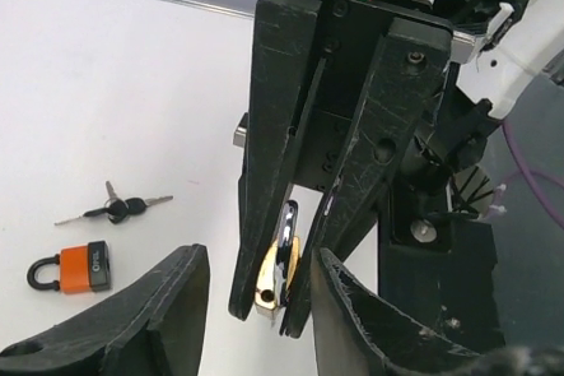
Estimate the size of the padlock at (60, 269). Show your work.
True size ≈ 7.7 cm
Edges: (27, 273), (108, 265)
Size in pixels = √((108 − 27)² + (273 − 265)²) = 81 px
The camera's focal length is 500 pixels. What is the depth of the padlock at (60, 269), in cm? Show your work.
Distance from the camera = focal length × true size ÷ size in pixels = 500 × 7.7 ÷ 81 = 47.5 cm
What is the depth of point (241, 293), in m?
0.192
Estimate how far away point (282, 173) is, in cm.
19.1
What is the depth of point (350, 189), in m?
0.187
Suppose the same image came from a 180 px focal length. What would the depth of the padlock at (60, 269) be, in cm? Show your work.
Distance from the camera = focal length × true size ÷ size in pixels = 180 × 7.7 ÷ 81 = 17.1 cm
